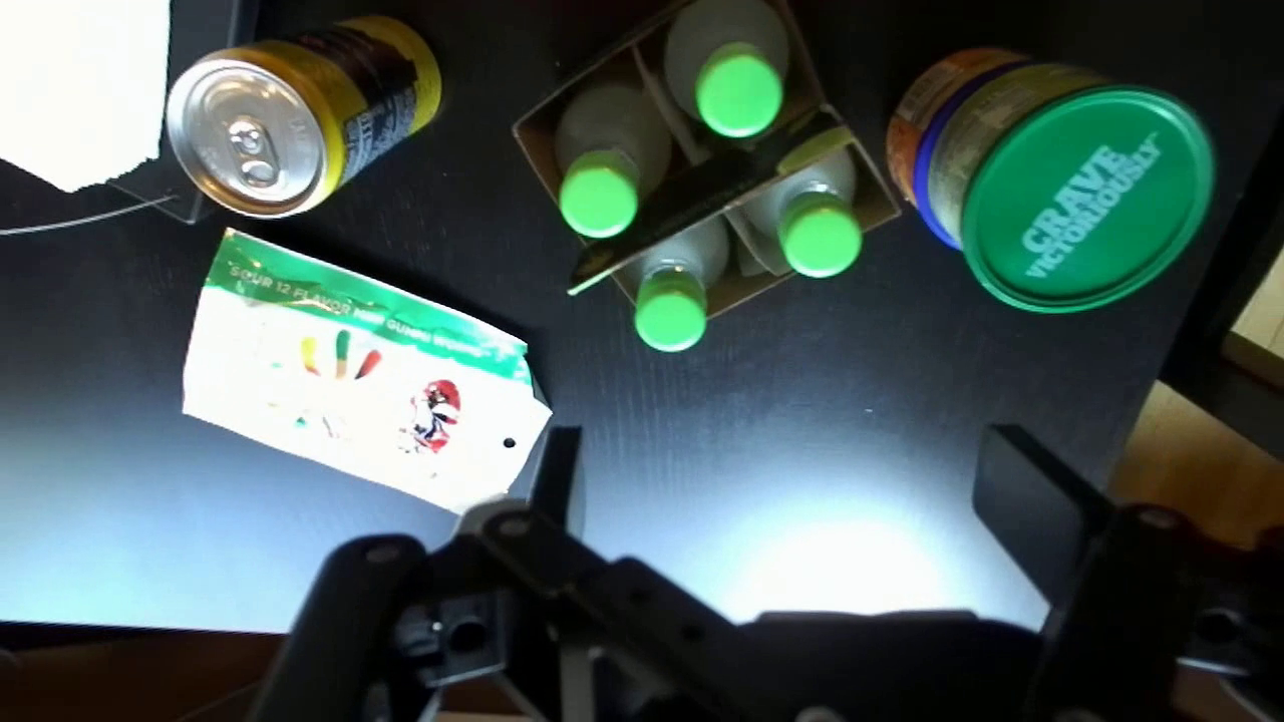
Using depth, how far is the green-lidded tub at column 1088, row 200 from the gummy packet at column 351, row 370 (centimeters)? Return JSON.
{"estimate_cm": 39.2}
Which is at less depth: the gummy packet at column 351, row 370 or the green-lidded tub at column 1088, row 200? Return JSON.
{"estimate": "green-lidded tub"}
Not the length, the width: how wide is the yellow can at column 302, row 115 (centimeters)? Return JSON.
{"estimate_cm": 5.9}
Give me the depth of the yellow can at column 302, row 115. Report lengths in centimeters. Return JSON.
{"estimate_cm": 25.4}
